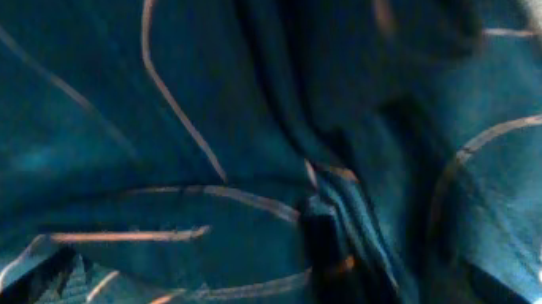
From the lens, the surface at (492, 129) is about 3 in away.
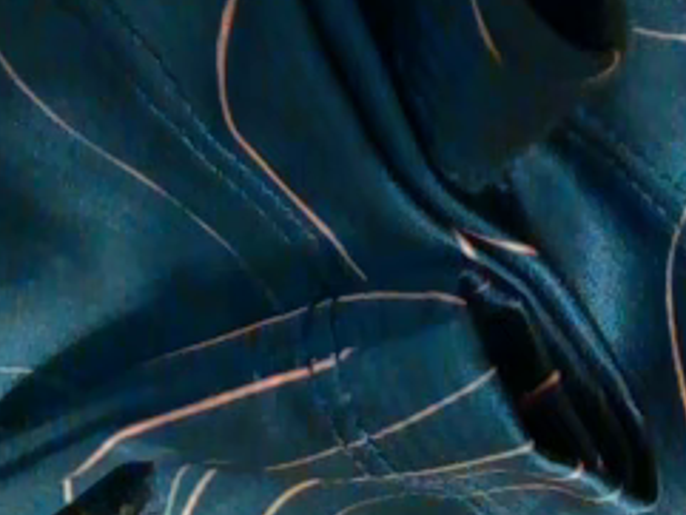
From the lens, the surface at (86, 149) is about 4 in away.
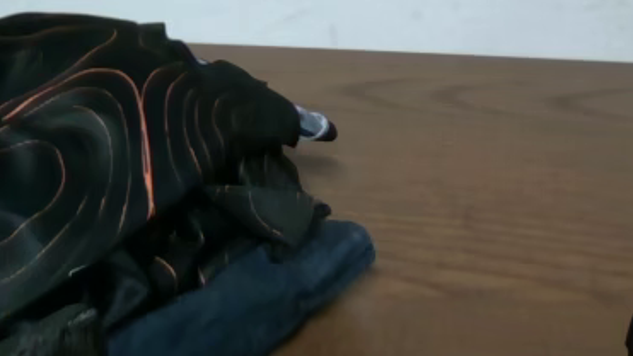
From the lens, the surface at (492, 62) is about 22 in away.
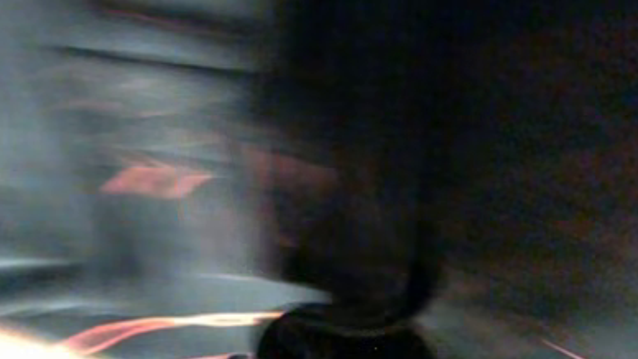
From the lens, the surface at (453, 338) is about 5 in away.
